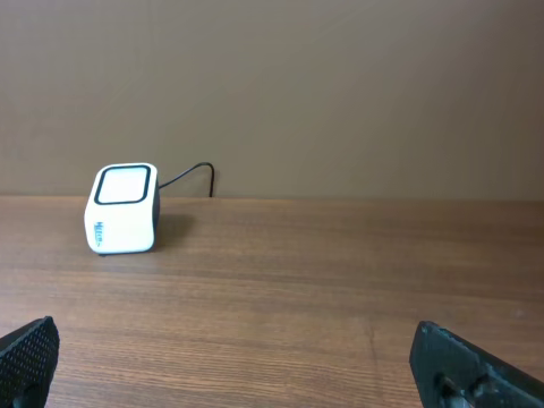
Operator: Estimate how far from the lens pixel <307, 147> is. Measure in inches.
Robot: 23.6 in from the camera.
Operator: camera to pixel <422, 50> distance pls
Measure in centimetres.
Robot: It's roughly 53.2 cm from the lens.
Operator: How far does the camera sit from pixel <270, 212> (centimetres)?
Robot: Roughly 58.7 cm from the viewpoint.
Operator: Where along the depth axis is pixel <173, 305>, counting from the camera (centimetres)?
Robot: Approximately 38.4 cm.
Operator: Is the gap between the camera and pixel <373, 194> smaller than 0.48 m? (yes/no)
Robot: No.
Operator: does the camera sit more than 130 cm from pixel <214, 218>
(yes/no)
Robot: No.
